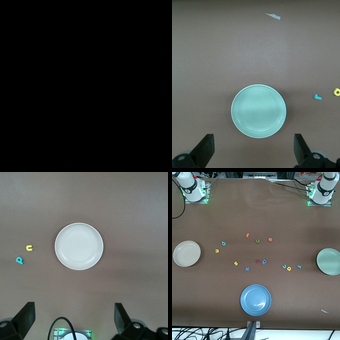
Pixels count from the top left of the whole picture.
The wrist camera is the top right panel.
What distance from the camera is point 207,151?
13.3 cm

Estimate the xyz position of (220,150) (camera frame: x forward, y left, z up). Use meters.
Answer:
(0.534, 0.141, -0.261)

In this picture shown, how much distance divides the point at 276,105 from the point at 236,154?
0.829ft

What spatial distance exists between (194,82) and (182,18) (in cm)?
23.1

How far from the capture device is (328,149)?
1.651 ft

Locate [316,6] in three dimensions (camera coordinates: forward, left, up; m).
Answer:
(0.457, -0.210, 0.266)

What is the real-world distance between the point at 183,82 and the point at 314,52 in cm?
49.1

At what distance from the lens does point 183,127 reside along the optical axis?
53.5 centimetres

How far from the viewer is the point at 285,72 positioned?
487 mm

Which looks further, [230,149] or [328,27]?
[230,149]

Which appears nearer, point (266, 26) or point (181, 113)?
point (266, 26)

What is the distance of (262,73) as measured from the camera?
1.618 ft

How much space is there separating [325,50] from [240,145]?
0.476 metres

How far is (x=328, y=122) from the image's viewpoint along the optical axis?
0.493 metres

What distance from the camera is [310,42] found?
47.0cm

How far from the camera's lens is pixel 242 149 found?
528mm

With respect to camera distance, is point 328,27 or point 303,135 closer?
point 328,27
